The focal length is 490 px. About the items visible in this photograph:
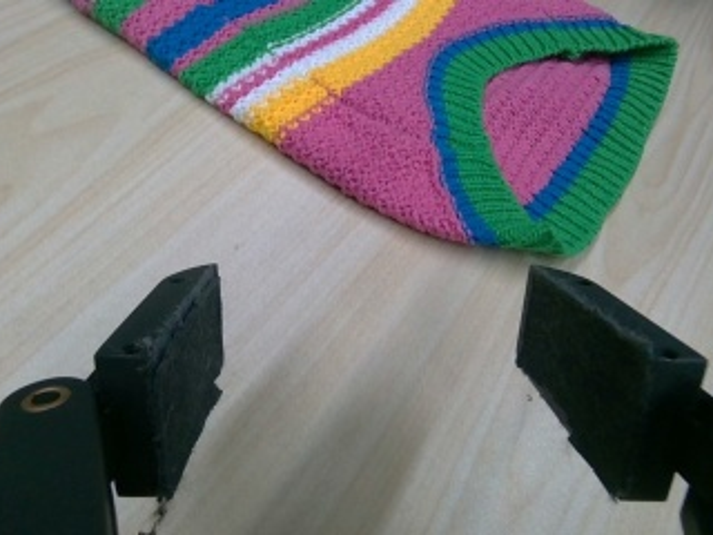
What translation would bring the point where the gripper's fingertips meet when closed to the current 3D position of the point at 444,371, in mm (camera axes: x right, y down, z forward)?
(21, 22, 23)

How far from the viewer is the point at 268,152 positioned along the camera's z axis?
0.164 m

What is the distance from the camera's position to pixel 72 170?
0.147 meters

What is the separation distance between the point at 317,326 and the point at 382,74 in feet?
0.338

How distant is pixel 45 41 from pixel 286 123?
0.322ft

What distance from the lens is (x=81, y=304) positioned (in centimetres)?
12.7

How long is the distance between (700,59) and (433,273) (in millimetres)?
194

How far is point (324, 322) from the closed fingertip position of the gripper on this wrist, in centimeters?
2.8

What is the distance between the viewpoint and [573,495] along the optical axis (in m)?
0.127

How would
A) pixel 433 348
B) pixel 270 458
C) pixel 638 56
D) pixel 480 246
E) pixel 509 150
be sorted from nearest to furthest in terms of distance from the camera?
pixel 270 458, pixel 433 348, pixel 480 246, pixel 509 150, pixel 638 56

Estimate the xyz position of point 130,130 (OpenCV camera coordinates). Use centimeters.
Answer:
(-7.7, -4.6, 15.9)

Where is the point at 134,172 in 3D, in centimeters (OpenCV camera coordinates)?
(-7.1, -3.0, 15.1)

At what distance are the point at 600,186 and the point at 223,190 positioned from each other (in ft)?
0.435

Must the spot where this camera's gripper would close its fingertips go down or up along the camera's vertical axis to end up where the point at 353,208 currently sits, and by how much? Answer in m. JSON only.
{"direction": "up", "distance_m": 0.027}

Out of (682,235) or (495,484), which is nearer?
(495,484)

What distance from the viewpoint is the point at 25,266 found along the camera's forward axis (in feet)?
0.425

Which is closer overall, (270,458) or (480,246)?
(270,458)

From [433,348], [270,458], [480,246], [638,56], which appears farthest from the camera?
[638,56]

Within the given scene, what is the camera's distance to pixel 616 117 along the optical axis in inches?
7.79

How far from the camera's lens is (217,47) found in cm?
17.5

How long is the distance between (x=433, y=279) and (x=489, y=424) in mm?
45

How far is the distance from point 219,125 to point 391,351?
9.7cm

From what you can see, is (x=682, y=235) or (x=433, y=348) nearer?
(x=433, y=348)

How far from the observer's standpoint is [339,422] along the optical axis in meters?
0.125

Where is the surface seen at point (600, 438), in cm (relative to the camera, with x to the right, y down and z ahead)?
(3.8, 2.7, 7.8)

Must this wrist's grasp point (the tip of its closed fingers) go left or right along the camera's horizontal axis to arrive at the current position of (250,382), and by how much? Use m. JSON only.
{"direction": "left", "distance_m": 0.031}

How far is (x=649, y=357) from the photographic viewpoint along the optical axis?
0.068 metres
